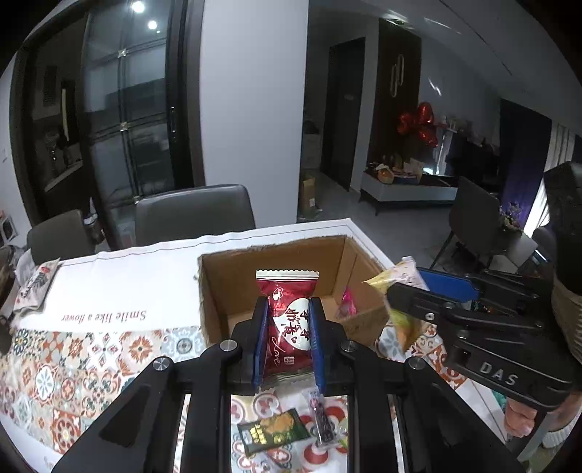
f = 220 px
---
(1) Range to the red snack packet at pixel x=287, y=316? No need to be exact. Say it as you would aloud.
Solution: one hundred nine millimetres
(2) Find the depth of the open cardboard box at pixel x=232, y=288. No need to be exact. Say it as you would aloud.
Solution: three hundred forty-three millimetres
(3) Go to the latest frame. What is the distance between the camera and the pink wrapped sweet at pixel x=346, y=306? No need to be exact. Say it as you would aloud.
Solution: three hundred fifty-one millimetres
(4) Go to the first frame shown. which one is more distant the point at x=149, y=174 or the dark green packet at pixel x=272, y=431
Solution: the point at x=149, y=174
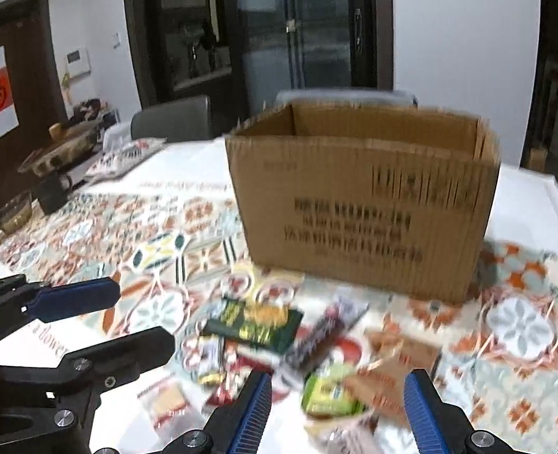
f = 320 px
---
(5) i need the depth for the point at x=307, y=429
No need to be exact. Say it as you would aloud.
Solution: one hundred ninety-five millimetres
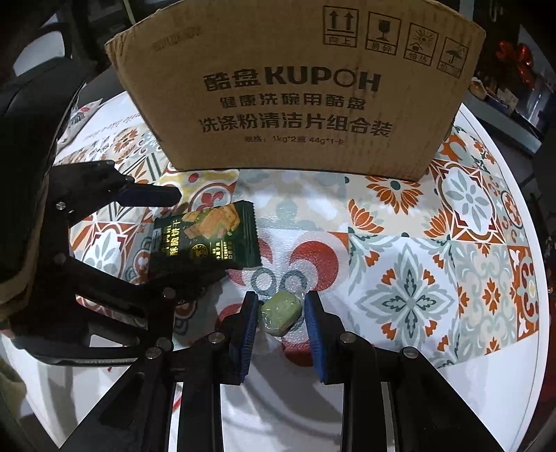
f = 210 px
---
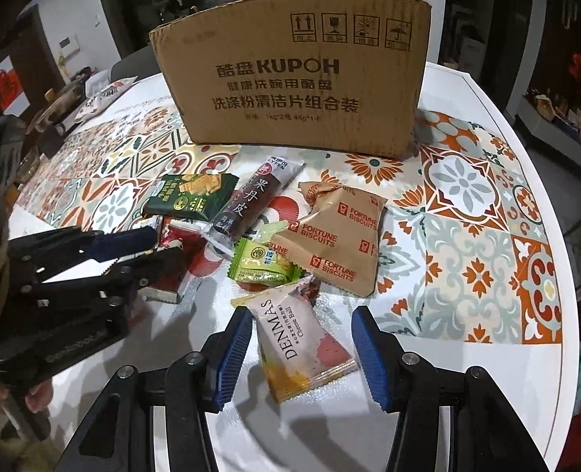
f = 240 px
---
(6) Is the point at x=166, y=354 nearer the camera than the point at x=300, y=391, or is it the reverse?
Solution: the point at x=300, y=391
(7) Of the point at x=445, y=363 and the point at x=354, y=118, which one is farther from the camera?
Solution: the point at x=354, y=118
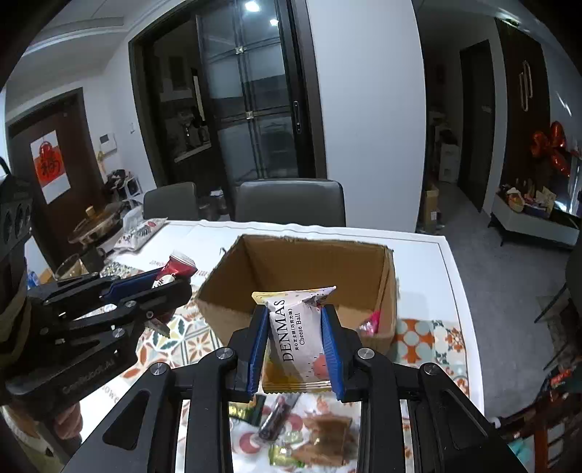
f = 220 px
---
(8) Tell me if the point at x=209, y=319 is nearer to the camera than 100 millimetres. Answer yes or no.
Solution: no
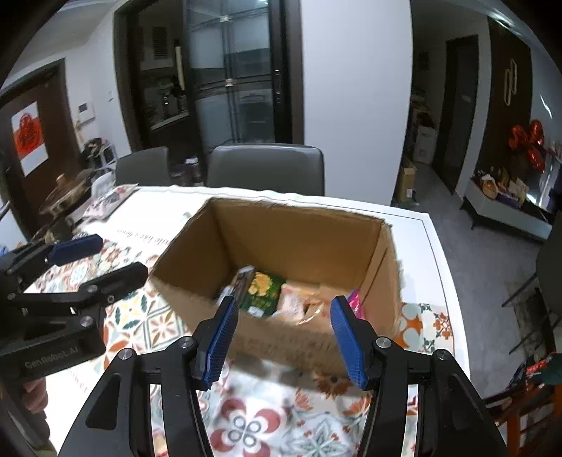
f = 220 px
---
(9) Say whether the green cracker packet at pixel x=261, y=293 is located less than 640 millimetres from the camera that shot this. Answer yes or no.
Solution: yes
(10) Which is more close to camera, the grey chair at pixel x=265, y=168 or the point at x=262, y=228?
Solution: the point at x=262, y=228
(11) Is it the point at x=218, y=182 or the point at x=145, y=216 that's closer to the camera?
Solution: the point at x=145, y=216
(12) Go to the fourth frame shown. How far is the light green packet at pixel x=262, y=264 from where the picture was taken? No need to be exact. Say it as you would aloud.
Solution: one hundred fifty millimetres
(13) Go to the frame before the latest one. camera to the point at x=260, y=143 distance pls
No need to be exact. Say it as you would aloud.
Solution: one thousand four hundred thirteen millimetres
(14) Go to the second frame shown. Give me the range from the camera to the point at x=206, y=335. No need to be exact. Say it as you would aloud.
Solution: two hundred ninety-three millimetres
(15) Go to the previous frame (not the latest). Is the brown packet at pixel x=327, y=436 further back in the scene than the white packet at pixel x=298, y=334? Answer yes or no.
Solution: yes
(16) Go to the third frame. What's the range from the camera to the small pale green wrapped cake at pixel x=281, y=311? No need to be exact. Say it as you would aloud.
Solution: one hundred eighteen millimetres
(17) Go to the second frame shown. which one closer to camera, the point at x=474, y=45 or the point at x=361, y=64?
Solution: the point at x=474, y=45
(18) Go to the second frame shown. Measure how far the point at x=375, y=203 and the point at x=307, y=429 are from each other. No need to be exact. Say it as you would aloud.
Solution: one hundred eighty millimetres
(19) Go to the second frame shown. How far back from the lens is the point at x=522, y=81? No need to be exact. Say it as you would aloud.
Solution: nine hundred thirty-nine millimetres
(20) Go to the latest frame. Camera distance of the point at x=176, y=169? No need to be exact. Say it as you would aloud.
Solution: two thousand eighty-one millimetres
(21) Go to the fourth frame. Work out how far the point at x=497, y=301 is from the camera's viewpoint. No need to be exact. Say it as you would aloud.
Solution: one hundred twenty-five millimetres
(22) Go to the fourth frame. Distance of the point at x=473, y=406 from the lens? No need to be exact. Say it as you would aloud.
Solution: forty-four millimetres
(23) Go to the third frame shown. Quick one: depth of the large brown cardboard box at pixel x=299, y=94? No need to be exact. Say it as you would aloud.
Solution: one hundred five millimetres
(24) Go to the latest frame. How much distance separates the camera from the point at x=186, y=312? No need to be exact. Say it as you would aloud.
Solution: one hundred ninety-five millimetres
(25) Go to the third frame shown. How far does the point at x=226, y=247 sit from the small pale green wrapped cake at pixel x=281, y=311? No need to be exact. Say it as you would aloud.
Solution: fifty-seven millimetres
